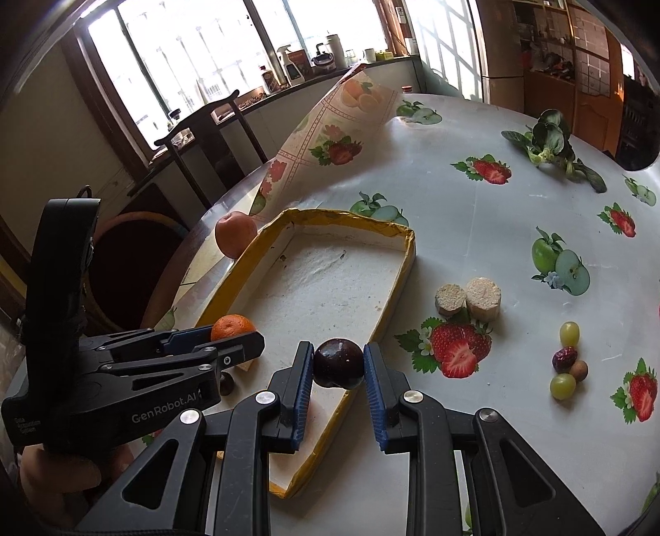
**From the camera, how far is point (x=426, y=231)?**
Approx. 29.7 centimetres

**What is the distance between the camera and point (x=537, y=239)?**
Approx. 23.5 centimetres

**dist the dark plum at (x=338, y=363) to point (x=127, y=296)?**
Approx. 155.6 centimetres

